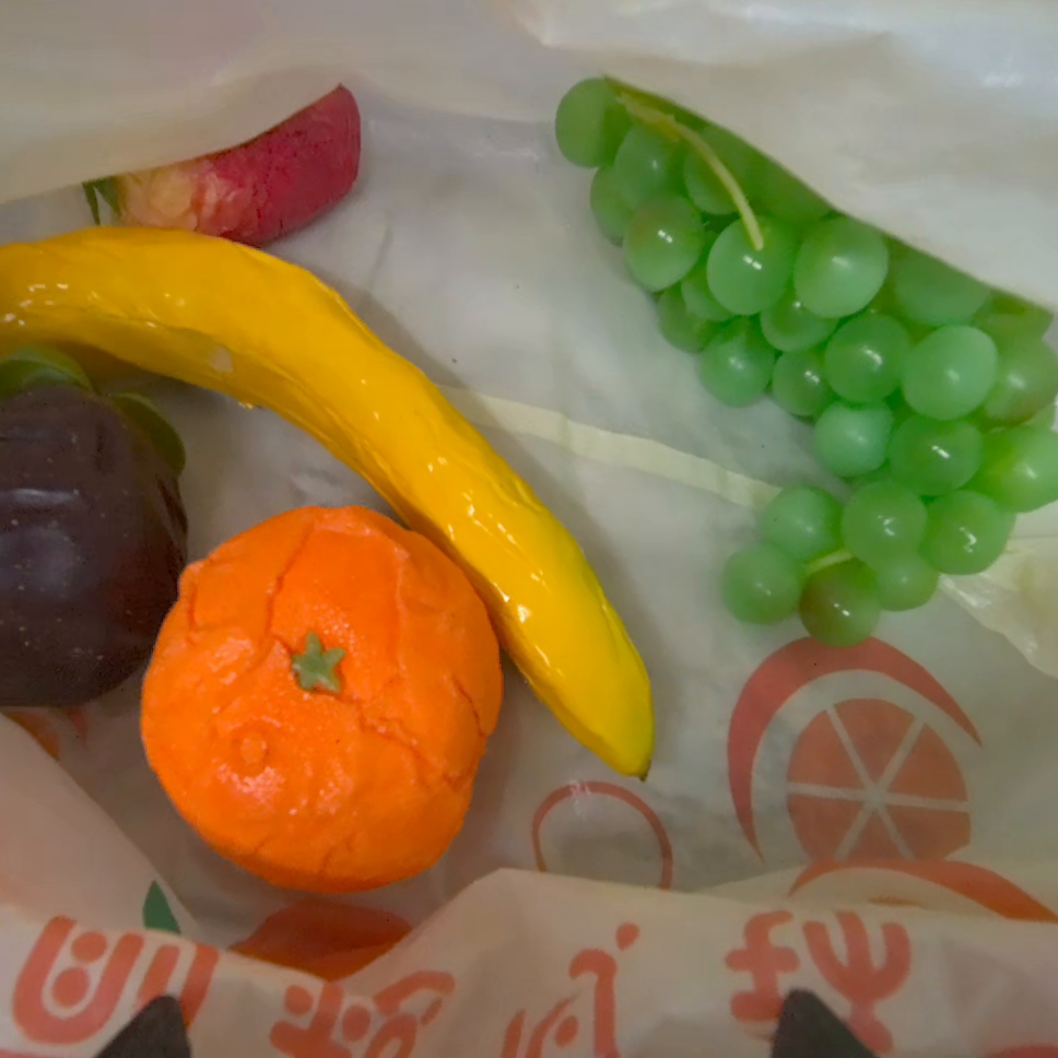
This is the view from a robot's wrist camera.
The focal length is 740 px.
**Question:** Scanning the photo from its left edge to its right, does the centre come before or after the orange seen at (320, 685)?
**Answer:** After.

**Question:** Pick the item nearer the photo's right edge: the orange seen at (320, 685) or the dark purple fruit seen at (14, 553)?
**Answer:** The orange.

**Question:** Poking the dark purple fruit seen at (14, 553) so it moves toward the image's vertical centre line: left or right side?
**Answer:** Left.

